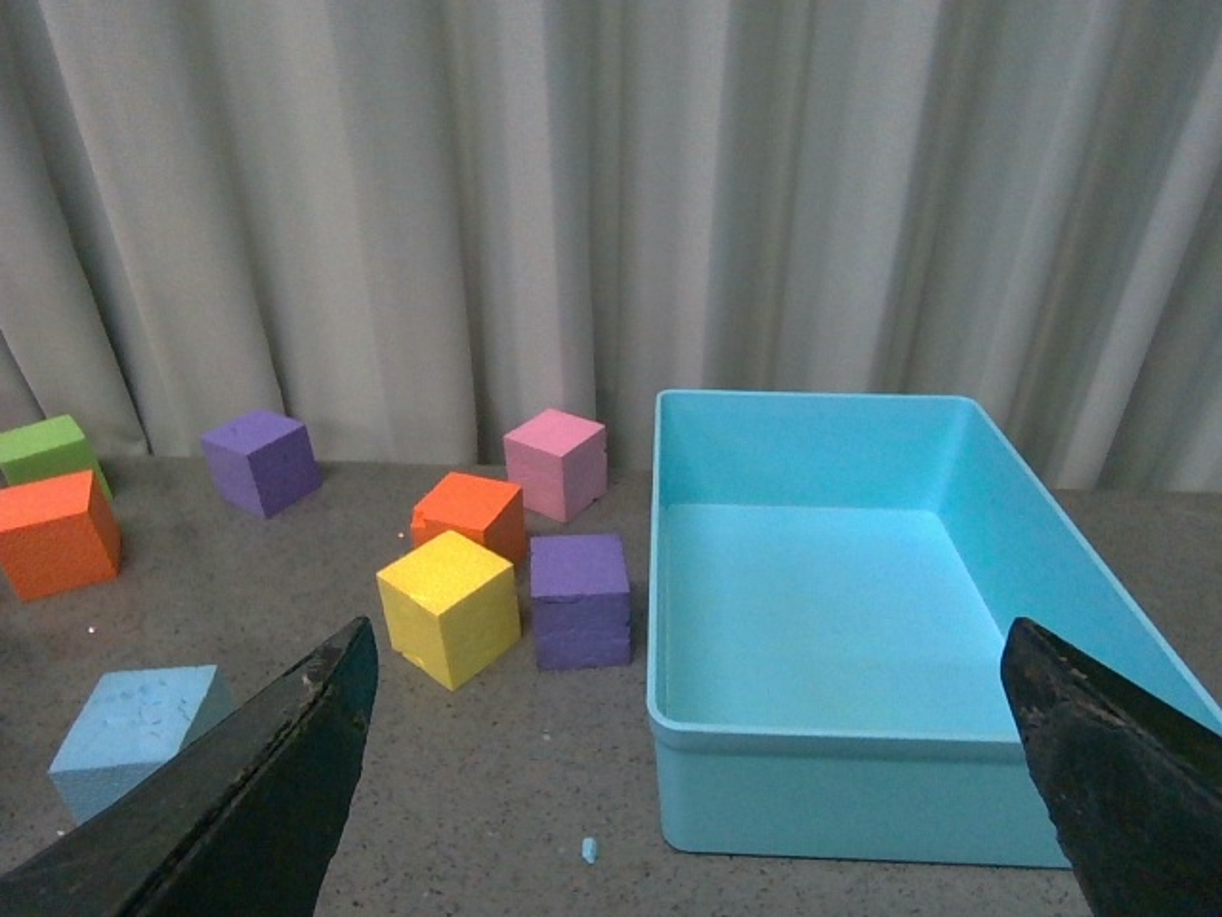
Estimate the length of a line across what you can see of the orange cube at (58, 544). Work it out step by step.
True size ≈ 8.1 cm
Opposite edges: (44, 481), (69, 588)
Apparent size = √((69 − 44)² + (588 − 481)²) = 110 px
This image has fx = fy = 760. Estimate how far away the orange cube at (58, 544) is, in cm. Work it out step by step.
Distance from the camera = focal length × true size ÷ apparent size = 760 × 8.1 ÷ 110 = 56.0 cm
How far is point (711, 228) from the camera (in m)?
0.598
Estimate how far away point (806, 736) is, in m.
0.308
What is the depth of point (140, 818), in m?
0.065
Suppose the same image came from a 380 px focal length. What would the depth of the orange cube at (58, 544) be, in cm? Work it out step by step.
Distance from the camera = focal length × true size ÷ apparent size = 380 × 8.1 ÷ 110 = 28.0 cm
